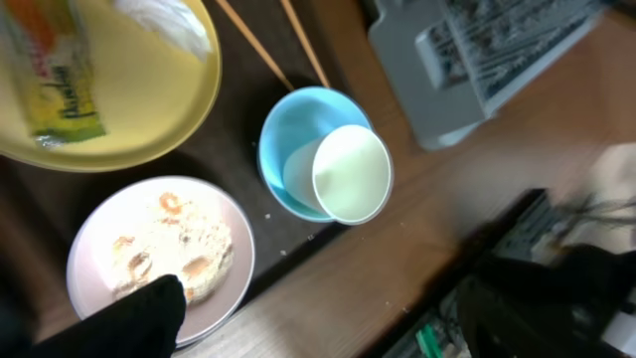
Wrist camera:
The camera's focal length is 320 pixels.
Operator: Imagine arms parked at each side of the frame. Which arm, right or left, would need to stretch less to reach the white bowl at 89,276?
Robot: left
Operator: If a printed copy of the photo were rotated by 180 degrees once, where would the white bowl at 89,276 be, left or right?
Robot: right
